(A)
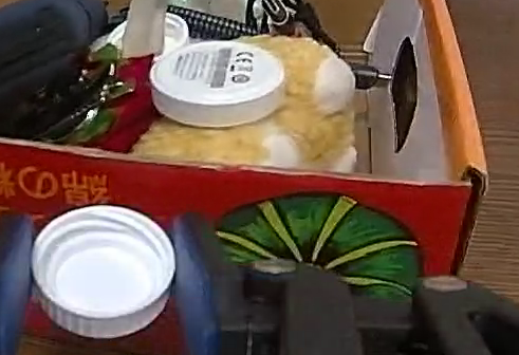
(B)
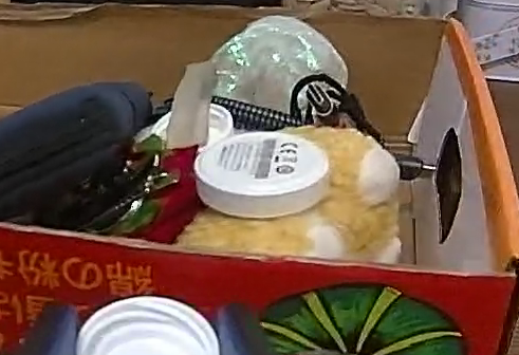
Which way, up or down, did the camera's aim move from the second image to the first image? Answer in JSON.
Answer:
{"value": "down"}
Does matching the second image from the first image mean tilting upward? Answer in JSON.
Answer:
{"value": "yes"}
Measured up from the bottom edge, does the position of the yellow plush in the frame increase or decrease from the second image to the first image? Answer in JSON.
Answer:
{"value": "increase"}
